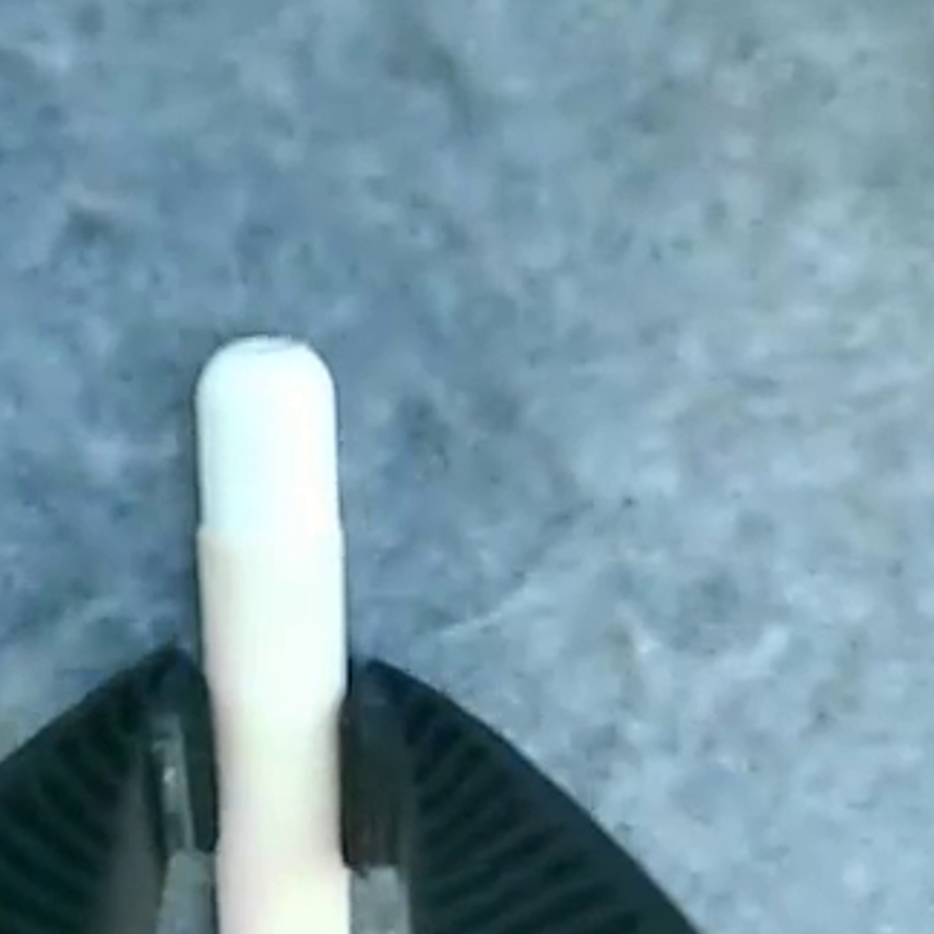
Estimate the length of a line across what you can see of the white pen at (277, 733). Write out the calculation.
True span ≈ 1.1 cm
Edges: (215, 735), (339, 732)
Span in the image = √((339 - 215)² + (735 - 732)²) = 124 px
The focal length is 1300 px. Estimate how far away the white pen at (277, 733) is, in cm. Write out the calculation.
Distance from the camera = focal length · true span / span in the image = 1300 · 1.1 / 124 = 11.5 cm
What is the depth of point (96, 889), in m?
0.09
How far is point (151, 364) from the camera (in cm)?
11.5
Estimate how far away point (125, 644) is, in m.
0.12
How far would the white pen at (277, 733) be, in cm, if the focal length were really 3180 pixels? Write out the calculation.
Distance from the camera = focal length · true span / span in the image = 3180 · 1.1 / 124 = 28.2 cm
